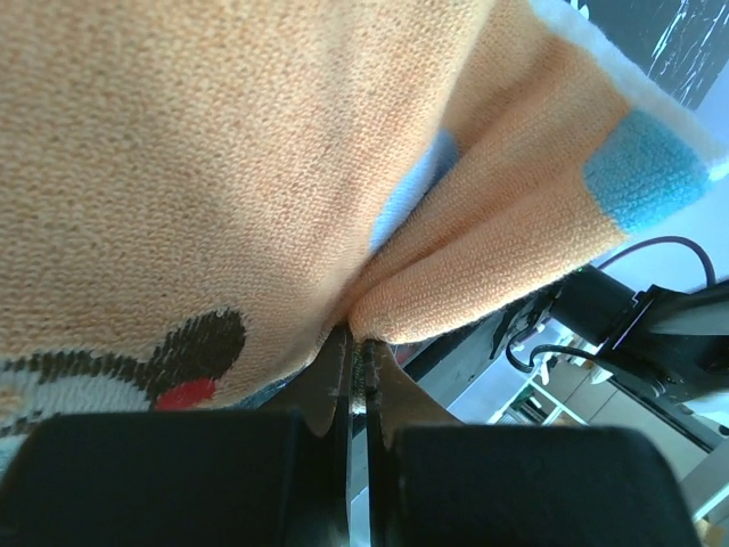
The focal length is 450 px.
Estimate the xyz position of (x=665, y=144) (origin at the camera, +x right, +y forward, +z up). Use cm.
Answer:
(7.4, 10.8, 3.3)

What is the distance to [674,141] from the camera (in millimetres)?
108

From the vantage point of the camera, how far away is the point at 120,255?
72mm

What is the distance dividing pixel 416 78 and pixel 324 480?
8.1cm

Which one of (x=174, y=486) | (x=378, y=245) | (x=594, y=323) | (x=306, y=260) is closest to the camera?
(x=174, y=486)

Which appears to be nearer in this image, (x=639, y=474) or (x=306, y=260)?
(x=639, y=474)

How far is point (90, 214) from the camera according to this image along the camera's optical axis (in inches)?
2.54

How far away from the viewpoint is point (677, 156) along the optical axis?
0.11 m

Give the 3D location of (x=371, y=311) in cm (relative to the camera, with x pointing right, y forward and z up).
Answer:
(0.2, 13.3, -1.0)

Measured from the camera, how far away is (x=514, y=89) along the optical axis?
0.12 meters

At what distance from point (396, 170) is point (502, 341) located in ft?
1.08

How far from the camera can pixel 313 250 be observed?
0.351ft

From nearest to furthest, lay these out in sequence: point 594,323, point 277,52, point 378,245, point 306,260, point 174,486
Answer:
point 174,486
point 277,52
point 306,260
point 378,245
point 594,323

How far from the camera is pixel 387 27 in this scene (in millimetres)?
84

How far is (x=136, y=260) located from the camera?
74 millimetres

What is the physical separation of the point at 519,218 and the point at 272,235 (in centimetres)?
6.7

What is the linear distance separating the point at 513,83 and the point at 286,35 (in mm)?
72

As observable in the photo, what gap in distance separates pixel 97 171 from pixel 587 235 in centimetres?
10.8

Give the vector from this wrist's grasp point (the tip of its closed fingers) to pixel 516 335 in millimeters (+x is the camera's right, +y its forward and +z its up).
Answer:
(147, 280, -37)

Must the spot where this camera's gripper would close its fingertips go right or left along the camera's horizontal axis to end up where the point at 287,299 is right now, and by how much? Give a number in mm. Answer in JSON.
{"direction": "left", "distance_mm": 17}

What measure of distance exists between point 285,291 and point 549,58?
91 millimetres

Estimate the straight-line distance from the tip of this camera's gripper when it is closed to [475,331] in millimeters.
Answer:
209

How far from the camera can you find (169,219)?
0.242ft

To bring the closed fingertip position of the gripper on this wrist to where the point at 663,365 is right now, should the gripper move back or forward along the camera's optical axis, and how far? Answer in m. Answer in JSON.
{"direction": "forward", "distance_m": 0.202}

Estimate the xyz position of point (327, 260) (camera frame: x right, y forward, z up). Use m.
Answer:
(-0.010, 0.113, 0.004)

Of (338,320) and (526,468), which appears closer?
(526,468)
